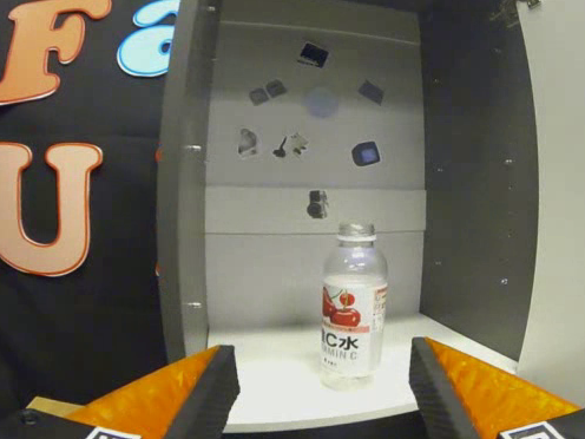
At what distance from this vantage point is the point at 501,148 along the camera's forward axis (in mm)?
403

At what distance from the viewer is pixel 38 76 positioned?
2.133ft

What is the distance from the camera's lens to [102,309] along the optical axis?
2.295 ft

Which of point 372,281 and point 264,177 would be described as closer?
point 372,281

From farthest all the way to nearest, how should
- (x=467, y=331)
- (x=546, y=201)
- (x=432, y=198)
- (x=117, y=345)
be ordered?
(x=117, y=345), (x=432, y=198), (x=467, y=331), (x=546, y=201)

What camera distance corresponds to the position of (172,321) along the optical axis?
0.258 meters

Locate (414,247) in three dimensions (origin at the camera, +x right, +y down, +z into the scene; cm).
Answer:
(20.1, 5.6, 60.3)

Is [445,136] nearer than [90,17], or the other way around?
[445,136]

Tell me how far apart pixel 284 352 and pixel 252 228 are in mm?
205

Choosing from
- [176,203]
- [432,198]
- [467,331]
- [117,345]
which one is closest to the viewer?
[176,203]

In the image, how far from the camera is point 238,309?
0.556m

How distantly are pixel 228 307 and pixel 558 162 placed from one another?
0.488 meters

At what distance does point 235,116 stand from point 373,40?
293mm

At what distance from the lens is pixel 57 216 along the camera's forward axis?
0.673 metres

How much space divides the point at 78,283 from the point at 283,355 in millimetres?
488

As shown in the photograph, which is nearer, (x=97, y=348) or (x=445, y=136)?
(x=445, y=136)

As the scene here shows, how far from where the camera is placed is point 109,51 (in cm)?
68.6

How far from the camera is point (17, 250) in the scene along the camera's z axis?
2.151ft

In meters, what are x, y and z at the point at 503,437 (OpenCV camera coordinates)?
(0.053, 0.068, 0.072)

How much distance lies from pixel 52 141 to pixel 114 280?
13.88 inches

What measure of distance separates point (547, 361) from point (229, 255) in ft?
1.457

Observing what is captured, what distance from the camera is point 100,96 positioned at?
0.685 metres

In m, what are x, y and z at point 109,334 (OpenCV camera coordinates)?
(-0.390, 0.287, 0.706)
